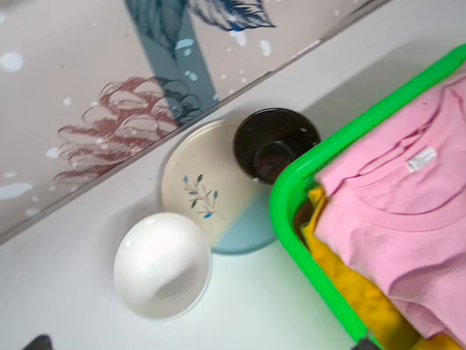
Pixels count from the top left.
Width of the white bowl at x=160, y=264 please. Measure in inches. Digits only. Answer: 4.7
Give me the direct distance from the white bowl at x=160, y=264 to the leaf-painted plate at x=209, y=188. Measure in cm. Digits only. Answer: 12.3
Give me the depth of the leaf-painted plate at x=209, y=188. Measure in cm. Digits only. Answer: 45.0
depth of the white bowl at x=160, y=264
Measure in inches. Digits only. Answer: 15.7
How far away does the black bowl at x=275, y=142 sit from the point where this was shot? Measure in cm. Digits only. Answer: 43.7
